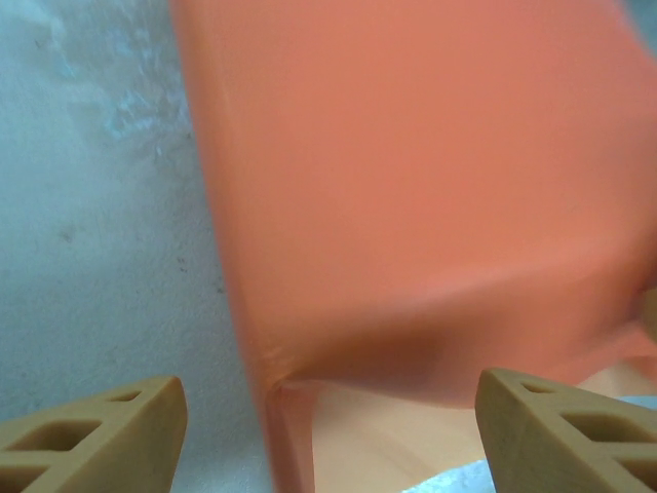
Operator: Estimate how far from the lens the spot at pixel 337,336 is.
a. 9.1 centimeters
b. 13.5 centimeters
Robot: a. 9.1 centimeters
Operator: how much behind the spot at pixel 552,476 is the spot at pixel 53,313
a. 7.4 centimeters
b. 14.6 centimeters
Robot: a. 7.4 centimeters
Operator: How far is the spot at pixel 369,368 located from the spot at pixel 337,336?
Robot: 1.5 centimeters
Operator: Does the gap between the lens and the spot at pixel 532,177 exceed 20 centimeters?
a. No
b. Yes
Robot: a. No
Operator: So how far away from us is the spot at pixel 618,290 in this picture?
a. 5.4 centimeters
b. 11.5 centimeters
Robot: b. 11.5 centimeters
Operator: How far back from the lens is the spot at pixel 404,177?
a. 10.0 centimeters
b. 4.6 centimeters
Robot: a. 10.0 centimeters
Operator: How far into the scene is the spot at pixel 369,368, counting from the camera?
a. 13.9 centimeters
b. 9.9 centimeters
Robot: b. 9.9 centimeters
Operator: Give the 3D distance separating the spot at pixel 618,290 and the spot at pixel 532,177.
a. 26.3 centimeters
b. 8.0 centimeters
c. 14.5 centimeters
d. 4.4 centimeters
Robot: d. 4.4 centimeters
